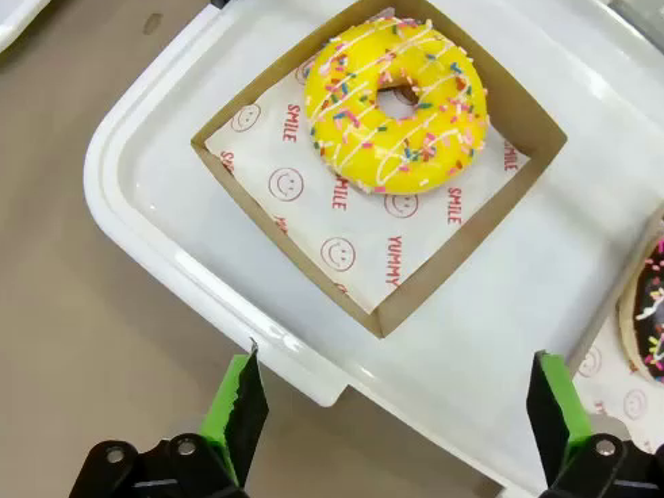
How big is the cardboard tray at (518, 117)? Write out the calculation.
Real size ≈ 13.5 cm
Opposite edges: (286, 53), (478, 245)
Size in the image = sqrt((478 - 286)^2 + (245 - 53)^2) = 272 px
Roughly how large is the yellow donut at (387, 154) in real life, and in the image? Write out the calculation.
Real size ≈ 8.7 cm
Opposite edges: (311, 127), (480, 85)
Size in the image = sqrt((480 - 311)^2 + (127 - 85)^2) = 174 px
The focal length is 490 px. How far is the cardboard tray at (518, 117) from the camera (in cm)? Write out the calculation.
Depth = focal length * real size / size in the image = 490 * 13.5 / 272 = 24.3 cm
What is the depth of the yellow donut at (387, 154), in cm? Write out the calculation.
Depth = focal length * real size / size in the image = 490 * 8.7 / 174 = 24.5 cm
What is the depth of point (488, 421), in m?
0.239
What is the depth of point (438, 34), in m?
0.239
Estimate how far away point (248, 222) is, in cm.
24.0
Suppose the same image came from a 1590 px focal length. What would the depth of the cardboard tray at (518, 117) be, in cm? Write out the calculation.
Depth = focal length * real size / size in the image = 1590 * 13.5 / 272 = 78.9 cm
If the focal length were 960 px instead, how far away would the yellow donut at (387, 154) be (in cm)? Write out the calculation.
Depth = focal length * real size / size in the image = 960 * 8.7 / 174 = 48.0 cm
